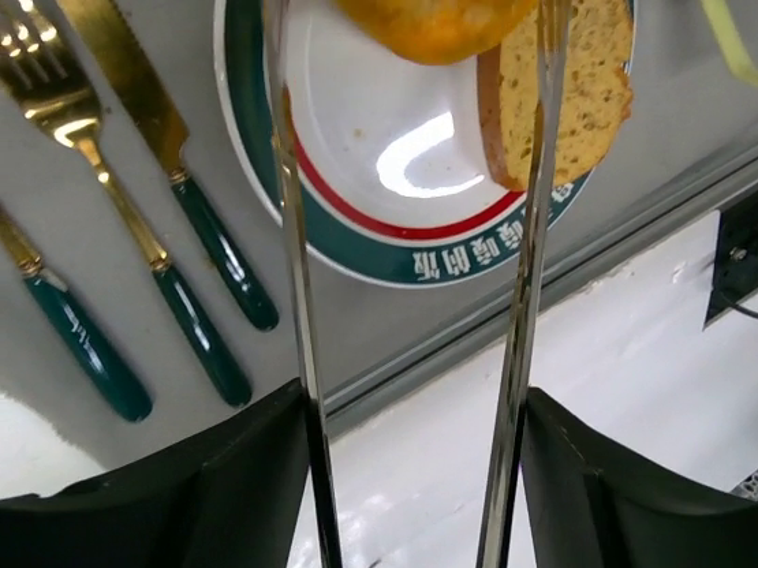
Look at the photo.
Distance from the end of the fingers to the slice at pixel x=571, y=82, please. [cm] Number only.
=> 17.9
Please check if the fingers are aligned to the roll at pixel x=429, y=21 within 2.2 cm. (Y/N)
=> N
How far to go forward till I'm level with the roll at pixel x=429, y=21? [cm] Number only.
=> 12.6
